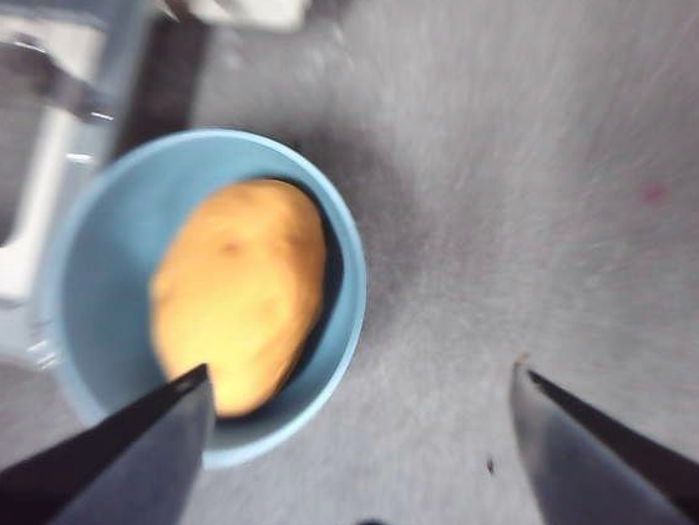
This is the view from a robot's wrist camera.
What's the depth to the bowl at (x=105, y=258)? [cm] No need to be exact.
Estimated at 24 cm.
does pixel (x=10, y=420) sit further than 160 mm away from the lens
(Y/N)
Y
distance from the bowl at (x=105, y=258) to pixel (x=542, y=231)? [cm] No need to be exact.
About 19 cm.
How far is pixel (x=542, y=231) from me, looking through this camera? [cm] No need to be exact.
Close to 24 cm.
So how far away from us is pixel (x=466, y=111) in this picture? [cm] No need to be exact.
26 cm.
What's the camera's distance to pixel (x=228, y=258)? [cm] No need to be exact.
Looks like 21 cm.
